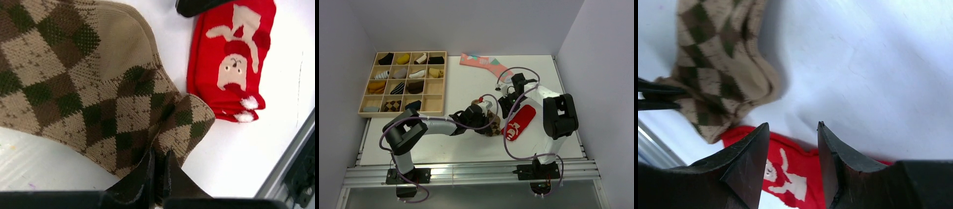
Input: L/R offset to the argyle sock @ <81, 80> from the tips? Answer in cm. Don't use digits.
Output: left five centimetres
